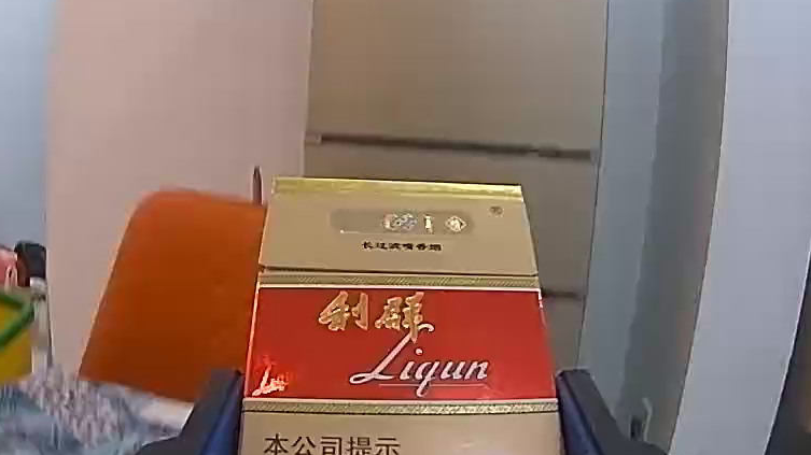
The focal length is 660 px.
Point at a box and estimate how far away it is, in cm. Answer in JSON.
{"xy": [403, 429], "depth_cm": 9.9}
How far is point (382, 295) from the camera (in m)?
0.11
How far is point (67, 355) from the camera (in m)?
1.87
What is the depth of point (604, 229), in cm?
165.3
